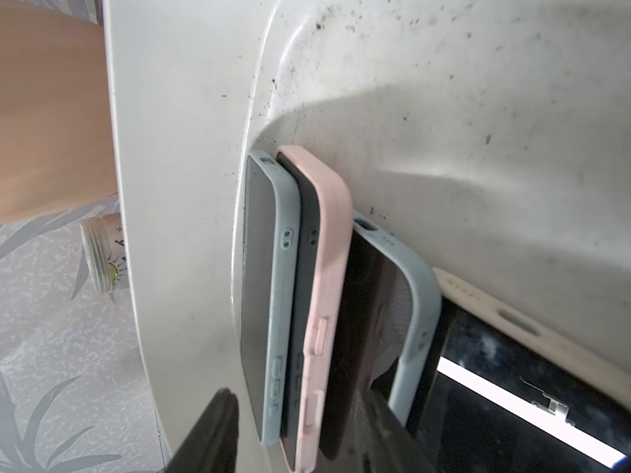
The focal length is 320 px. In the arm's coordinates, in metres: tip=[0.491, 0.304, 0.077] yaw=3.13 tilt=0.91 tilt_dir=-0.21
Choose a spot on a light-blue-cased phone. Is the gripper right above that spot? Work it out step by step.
Light-blue-cased phone: at (272, 192)
Going straight down, the gripper lands at: (371, 351)
Offset right in the image ≈ -0.047 m
Offset up in the image ≈ 0.047 m
Image right, in the arm's axes = (cos(yaw), sin(yaw)) = (cos(3.13), sin(3.13)) = (-1.000, 0.012)
Image up, in the arm's axes = (-sin(yaw), cos(yaw)) = (-0.012, -1.000)
Move = offset right × image right + offset up × image up = -0.047 × (-1.000, 0.012) + 0.047 × (-0.012, -1.000) = (0.046, -0.048) m
Target = tip + move = (0.491, 0.304) + (0.046, -0.048) = (0.537, 0.256) m
Length of the move = √(0.046² + (-0.048)²) = 0.066 m
Lined up (within 0.02 m)? 0.066 ≥ 0.02, so no
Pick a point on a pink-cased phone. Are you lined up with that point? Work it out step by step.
Pink-cased phone: at (335, 200)
Going straight down, the gripper lands at: (371, 351)
Offset right in the image ≈ -0.017 m
Offset up in the image ≈ 0.050 m
Image right, in the arm's axes = (cos(yaw), sin(yaw)) = (cos(3.13), sin(3.13)) = (-1.000, 0.012)
Image up, in the arm's axes = (-sin(yaw), cos(yaw)) = (-0.012, -1.000)
Move = offset right × image right + offset up × image up = -0.017 × (-1.000, 0.012) + 0.050 × (-0.012, -1.000) = (0.016, -0.050) m
Target = tip + move = (0.491, 0.304) + (0.016, -0.050) = (0.507, 0.254) m
Length of the move = √(0.016² + (-0.050)²) = 0.052 m
Lined up (within 0.02 m)? 0.052 ≥ 0.02, so no
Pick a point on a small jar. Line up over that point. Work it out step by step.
Small jar: at (103, 231)
Going straight down, the gripper lands at: (371, 351)
Offset right in the image ≈ -0.326 m
Offset up in the image ≈ -0.040 m (as if seen from straight overhead; perspective puts the point's pixel above the landing spot)
Image right, in the arm's axes = (cos(yaw), sin(yaw)) = (cos(3.13), sin(3.13)) = (-1.000, 0.012)
Image up, in the arm's axes = (-sin(yaw), cos(yaw)) = (-0.012, -1.000)
Move = offset right × image right + offset up × image up = -0.326 × (-1.000, 0.012) + (-0.040) × (-0.012, -1.000) = (0.326, 0.036) m
Target = tip + move = (0.491, 0.304) + (0.326, 0.036) = (0.817, 0.340) m
Length of the move = √(0.326² + 0.036²) = 0.328 m
Already lined up (within 0.02 m)? 0.328 ≥ 0.02, so no
